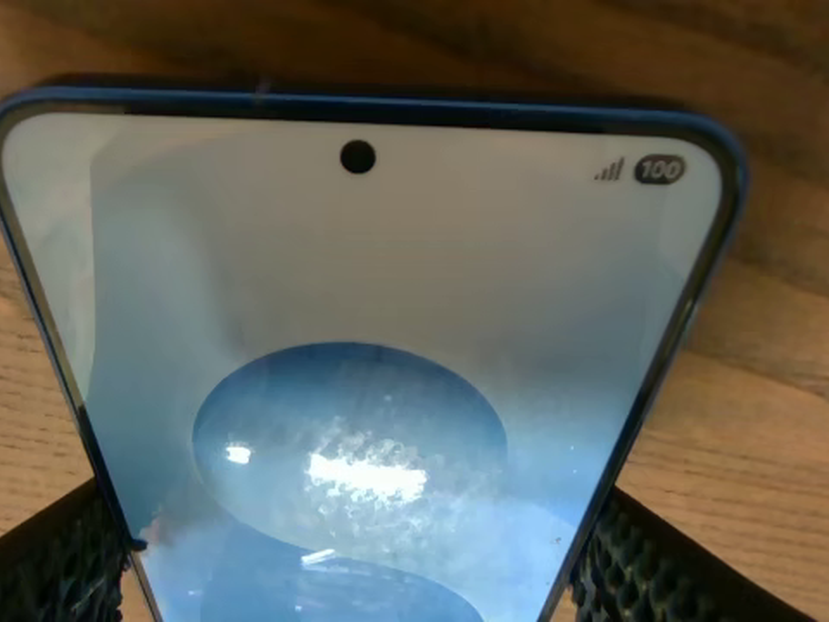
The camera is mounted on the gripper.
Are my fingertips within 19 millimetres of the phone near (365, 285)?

no

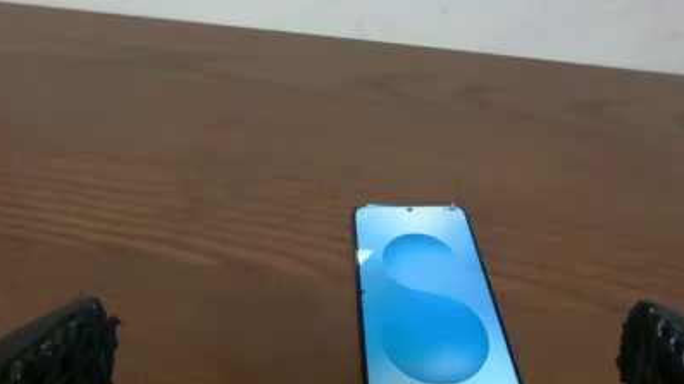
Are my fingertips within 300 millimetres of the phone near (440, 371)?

yes

